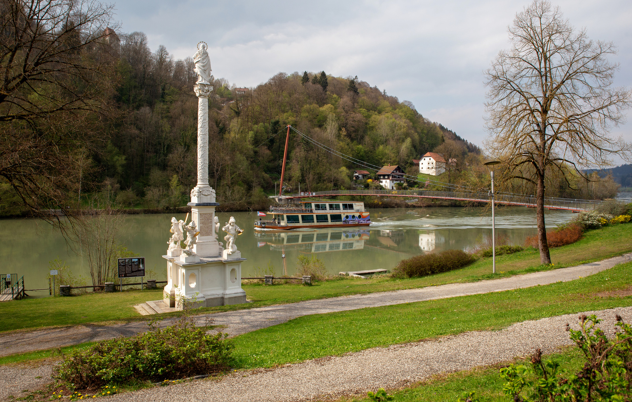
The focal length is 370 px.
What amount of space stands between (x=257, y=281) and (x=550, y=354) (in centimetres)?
1184

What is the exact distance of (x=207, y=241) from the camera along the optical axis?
1097 cm

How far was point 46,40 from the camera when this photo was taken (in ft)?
24.0

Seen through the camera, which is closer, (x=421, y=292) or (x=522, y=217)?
(x=421, y=292)

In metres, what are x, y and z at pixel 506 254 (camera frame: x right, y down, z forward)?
(8.62, 2.45, 16.79)

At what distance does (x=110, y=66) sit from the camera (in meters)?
7.86

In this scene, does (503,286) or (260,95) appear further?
(260,95)

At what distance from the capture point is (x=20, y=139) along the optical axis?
7224 millimetres

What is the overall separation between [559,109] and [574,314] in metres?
8.66

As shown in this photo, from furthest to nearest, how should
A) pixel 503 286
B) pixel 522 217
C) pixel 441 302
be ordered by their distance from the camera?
pixel 522 217
pixel 503 286
pixel 441 302

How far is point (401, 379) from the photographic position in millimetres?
4118

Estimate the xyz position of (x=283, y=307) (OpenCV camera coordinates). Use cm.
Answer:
(-83, 272, 946)

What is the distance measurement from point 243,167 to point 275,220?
16.5 metres

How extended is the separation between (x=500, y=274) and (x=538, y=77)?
6.58 m

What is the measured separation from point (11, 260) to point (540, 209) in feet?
80.4

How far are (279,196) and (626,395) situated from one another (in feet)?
160

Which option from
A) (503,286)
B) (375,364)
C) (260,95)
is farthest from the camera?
(260,95)

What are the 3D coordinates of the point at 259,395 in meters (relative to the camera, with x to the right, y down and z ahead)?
(-0.61, 2.10, 3.98)

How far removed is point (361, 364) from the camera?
4.68m

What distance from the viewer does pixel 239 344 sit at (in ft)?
20.2

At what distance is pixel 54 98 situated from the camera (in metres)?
8.44

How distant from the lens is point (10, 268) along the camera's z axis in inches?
684

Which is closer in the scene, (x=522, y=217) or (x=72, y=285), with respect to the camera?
(x=72, y=285)
